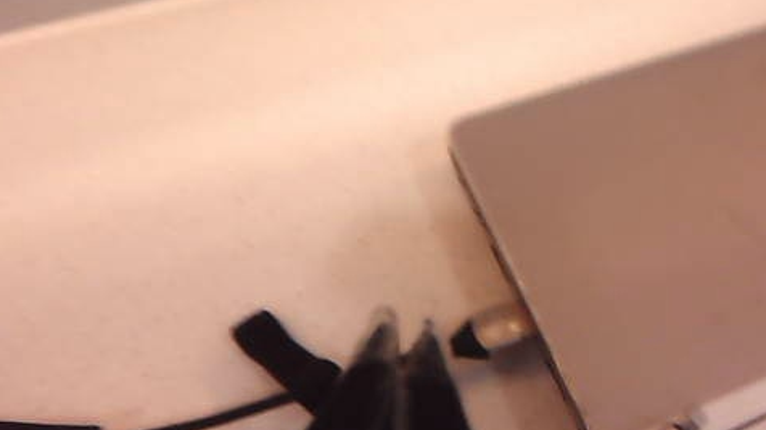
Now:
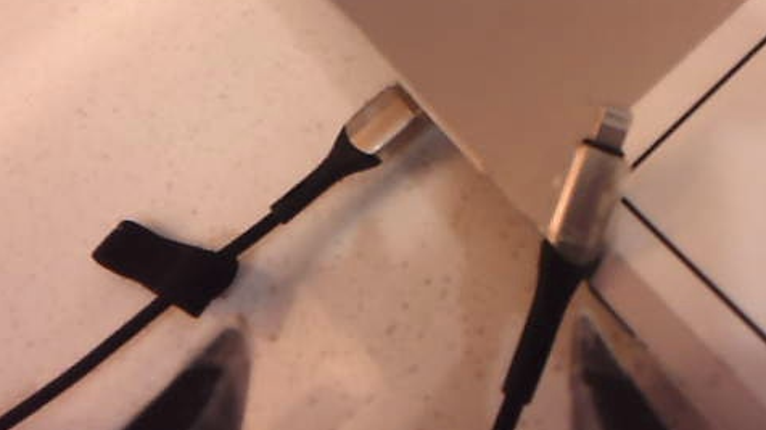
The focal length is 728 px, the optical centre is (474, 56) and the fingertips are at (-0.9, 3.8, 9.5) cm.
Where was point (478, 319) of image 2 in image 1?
out of view
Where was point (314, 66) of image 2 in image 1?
[441, 252]
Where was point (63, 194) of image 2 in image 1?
[205, 260]
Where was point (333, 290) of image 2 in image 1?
out of view
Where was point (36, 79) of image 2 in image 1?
[205, 155]
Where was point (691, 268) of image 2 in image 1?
out of view
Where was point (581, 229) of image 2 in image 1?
out of view
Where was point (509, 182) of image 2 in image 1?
[598, 427]
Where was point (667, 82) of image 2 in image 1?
[727, 401]
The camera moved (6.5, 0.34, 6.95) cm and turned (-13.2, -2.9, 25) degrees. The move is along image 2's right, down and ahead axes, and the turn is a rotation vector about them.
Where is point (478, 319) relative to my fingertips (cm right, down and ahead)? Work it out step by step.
Match in image 1: out of view, so can't triangulate
Depth ~ 15.1 cm
Right of the camera = (x - centre x) * depth / focal length = (478 - 474) * 15.1 / 728 = 0.1 cm
Down from the camera = (y - centre y) * depth / focal length = (319 - 56) * 15.1 / 728 = 5.5 cm
From the fingertips = (right, down, depth) - fingertips = (0.1, 5.5, 15.1) - (-0.9, 3.8, 9.5) = (1.0, 1.7, 5.6) cm
Is that point where the fingertips would close? no
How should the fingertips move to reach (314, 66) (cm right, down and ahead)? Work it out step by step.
Match in image 1: (441, 252)
Lens distortion: small
Corrected for the turn = (441, 252) rotated by (13.2, 2.9, -25) degrees = (525, 73)
Disparity in x = 525 - 314 = 211 px
Pixels from centre = 525 - 474 = 51 px
Depth = (focal length * move right - pixels from centre * move ahead) / disparity = (728 * 6.5 - 51 * 6.95) / 211 = (4732 - 354.45) / 211 = 4377.55 / 211 = 20.7 cm
Right of the camera = (x - centre x) * depth / focal length = (314 - 474) * 20.7 / 728 = -4.5 cm
Down from the camera = (y - centre y) * depth / focal length = (66 - 56) * 20.7 / 728 = 0.3 cm
From the fingertips = (right, down, depth) - fingertips = (-4.5, 0.3, 20.7) - (-0.9, 3.8, 9.5) = (-3.6, -3.5, 11.2) cm
Is that point where the fingertips would close? no
